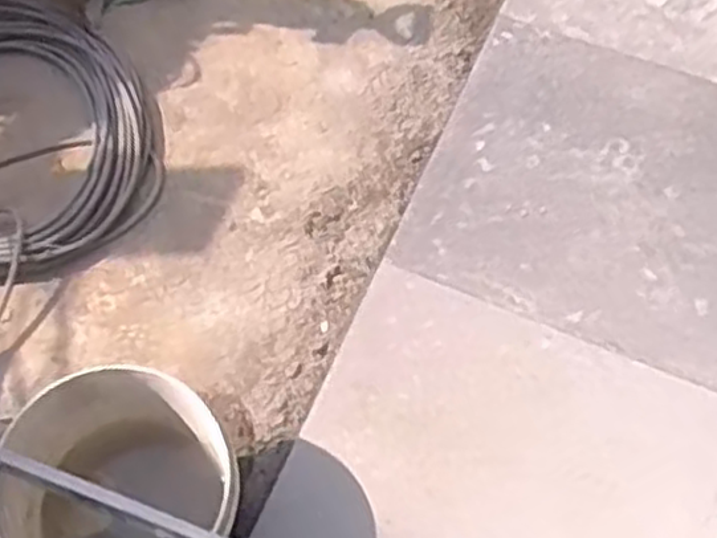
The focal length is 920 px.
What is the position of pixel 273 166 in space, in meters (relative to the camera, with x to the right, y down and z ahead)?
(-0.164, -0.198, 1.753)

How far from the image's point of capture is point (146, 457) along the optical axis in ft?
4.99

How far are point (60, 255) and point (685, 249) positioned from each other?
42.49 inches

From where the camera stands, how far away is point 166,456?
152.5cm

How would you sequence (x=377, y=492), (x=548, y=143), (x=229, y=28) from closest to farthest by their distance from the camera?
(x=377, y=492) → (x=548, y=143) → (x=229, y=28)

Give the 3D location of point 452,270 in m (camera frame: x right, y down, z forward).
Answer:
(0.153, 0.002, 1.532)

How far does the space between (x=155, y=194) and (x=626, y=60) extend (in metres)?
0.93

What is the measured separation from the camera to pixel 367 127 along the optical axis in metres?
1.79

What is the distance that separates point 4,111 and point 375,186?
30.51 inches

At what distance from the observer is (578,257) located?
1.55 m

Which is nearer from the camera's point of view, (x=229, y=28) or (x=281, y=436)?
(x=281, y=436)

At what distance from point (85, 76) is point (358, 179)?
58.5 centimetres

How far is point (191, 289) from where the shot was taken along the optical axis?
64.32 inches

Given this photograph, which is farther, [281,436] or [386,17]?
[386,17]

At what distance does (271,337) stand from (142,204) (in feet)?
1.18

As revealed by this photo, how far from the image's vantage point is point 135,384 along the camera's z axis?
1254 millimetres

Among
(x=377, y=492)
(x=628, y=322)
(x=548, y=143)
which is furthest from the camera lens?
(x=548, y=143)

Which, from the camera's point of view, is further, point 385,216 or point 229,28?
point 229,28

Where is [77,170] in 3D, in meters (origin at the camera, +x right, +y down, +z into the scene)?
(-0.544, -0.190, 1.727)

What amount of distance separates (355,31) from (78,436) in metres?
1.04

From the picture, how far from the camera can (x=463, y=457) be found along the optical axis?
55.51 inches

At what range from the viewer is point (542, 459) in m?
1.42

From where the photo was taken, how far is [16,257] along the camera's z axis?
1.58 metres
